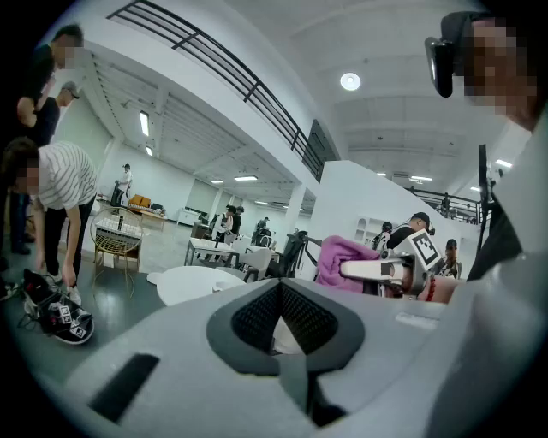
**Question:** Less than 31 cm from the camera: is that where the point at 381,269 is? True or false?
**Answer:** True.

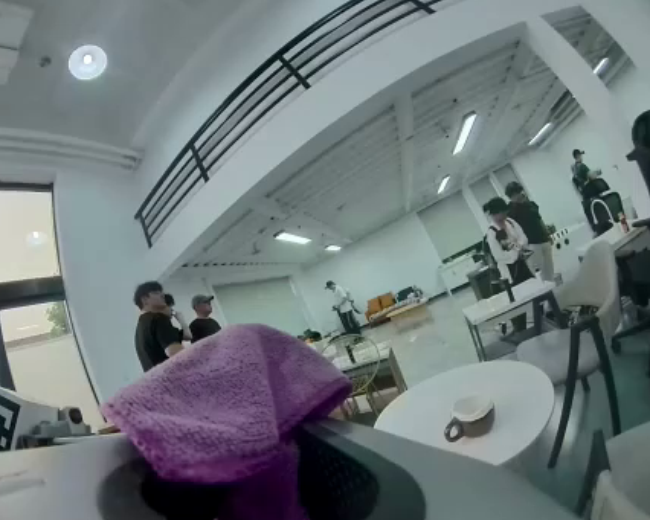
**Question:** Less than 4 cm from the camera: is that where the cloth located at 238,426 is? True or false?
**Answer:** False.

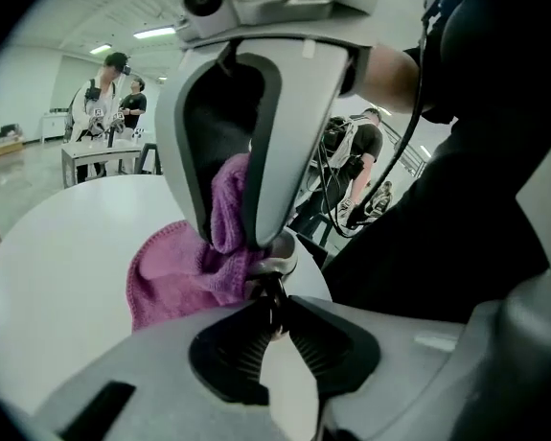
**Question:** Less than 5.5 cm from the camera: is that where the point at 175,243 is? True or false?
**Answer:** False.

